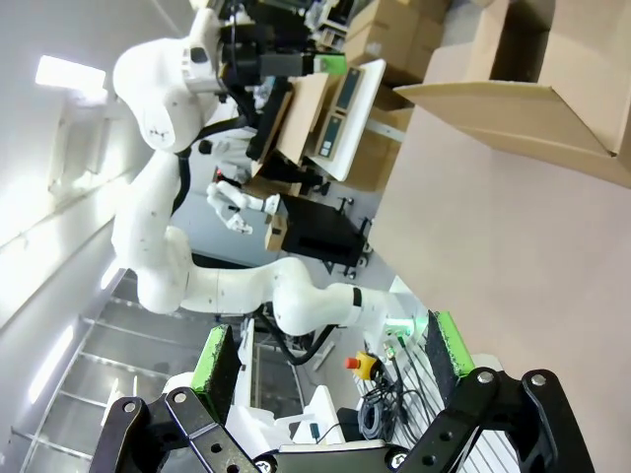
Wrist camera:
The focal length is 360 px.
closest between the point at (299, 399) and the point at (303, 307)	the point at (303, 307)
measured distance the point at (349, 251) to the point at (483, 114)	2.59 m
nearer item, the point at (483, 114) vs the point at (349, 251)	the point at (483, 114)
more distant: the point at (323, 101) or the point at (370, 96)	the point at (323, 101)
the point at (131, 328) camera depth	3.70 m
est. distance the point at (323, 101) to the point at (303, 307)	1.31 m
